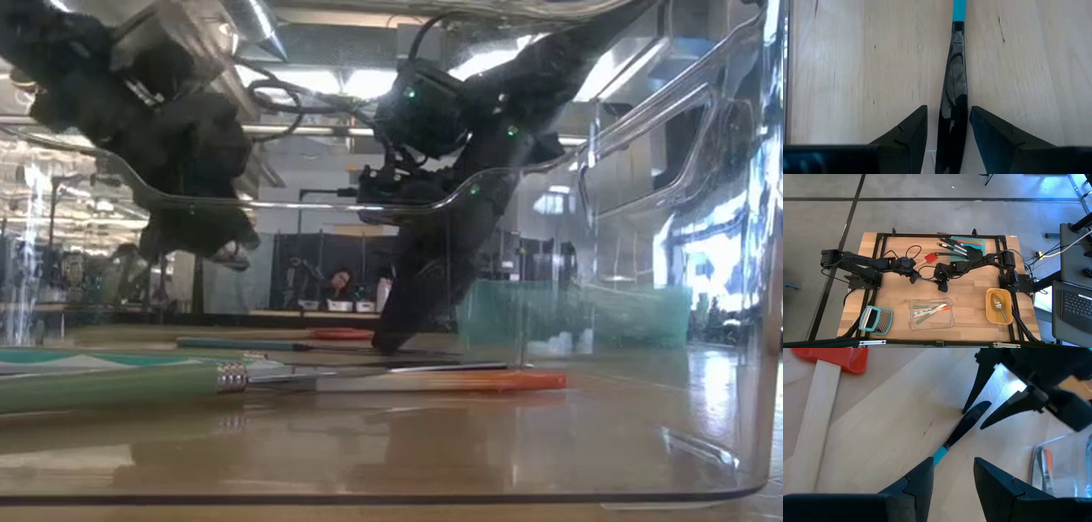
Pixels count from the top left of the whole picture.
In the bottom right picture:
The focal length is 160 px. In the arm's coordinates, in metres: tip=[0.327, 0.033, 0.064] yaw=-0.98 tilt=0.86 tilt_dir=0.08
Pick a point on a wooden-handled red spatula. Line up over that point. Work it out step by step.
Wooden-handled red spatula: pixel (816, 420)
Going straight down, the gripper lands at: (914, 475)
Offset right in the picture: about -0.095 m
Offset up in the picture: about 0.041 m
Picture right, in the arm's axes = (cos(yaw), sin(yaw)) = (cos(-0.98), sin(-0.98)) = (0.557, -0.830)
Picture up, in the arm's axes = (-sin(yaw), cos(yaw)) = (0.830, 0.557)
Move = offset right * picture right + offset up * picture up = -0.095 * (0.557, -0.830) + 0.041 * (0.830, 0.557) = (-0.019, 0.102) m
New position = tip + move = (0.327, 0.033) + (-0.019, 0.102) = (0.308, 0.135) m
Distance to move = sqrt((-0.019)^2 + 0.102^2) = 0.104 m
Lined up before moving (within 0.02 m)? 0.104 >= 0.02, so no
